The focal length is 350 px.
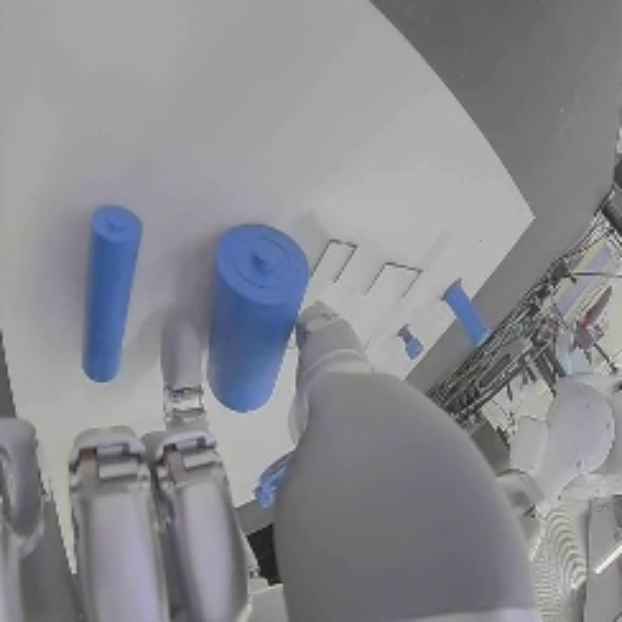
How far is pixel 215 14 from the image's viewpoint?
0.08 meters

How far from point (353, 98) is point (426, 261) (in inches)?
5.01

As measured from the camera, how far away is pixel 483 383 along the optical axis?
72.3cm

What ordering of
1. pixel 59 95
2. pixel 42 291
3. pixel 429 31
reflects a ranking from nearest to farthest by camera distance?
pixel 59 95, pixel 42 291, pixel 429 31

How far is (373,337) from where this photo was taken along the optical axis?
9.66 inches

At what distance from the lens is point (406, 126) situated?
0.14 m

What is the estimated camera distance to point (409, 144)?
0.480 feet

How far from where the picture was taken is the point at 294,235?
0.466 ft

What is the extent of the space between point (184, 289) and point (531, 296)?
66.2cm

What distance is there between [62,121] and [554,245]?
59.5cm

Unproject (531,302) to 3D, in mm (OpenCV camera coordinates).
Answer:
(431, -29, 607)

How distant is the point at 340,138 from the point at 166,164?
63 millimetres

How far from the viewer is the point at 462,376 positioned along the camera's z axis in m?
0.67

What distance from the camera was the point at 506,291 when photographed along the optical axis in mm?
452

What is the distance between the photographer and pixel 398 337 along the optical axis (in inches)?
10.96

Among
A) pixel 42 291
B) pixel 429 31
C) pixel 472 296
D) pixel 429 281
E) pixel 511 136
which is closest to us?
pixel 42 291

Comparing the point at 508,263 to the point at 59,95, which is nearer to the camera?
the point at 59,95

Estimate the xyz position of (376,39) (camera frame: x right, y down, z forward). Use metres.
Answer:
(0.023, -0.074, 0.106)

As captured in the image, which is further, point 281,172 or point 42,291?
point 281,172

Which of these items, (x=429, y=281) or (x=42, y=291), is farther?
(x=429, y=281)

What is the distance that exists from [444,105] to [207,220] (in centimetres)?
11.2

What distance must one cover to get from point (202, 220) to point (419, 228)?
0.419 ft

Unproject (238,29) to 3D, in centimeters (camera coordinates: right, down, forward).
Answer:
(-1.7, -6.1, 8.1)
